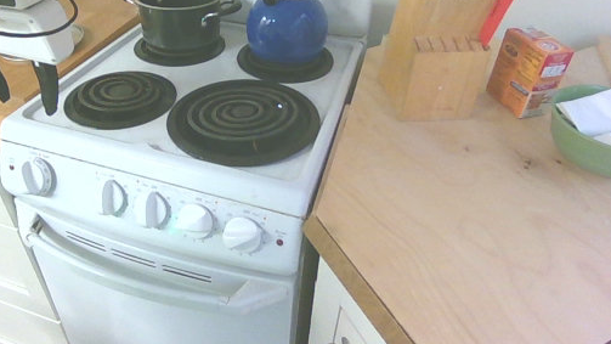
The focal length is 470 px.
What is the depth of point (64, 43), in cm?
58.7
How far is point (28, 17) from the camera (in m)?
0.551
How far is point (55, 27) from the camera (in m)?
0.570
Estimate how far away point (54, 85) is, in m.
0.649
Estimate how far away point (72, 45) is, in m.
0.600
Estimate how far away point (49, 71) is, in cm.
62.7
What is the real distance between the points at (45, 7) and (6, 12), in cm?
4.5
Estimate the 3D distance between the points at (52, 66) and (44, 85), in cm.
2.9
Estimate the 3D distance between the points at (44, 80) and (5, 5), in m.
0.116
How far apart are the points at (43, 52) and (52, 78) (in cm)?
6.2
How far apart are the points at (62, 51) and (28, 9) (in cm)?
6.4
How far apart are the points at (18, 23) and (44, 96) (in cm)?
11.0
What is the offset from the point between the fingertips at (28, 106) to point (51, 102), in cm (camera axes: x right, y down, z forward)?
4.6, -0.5, -3.1
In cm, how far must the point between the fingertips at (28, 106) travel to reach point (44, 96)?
6.1
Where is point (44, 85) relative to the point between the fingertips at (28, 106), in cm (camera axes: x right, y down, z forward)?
4.7, -2.7, -5.6
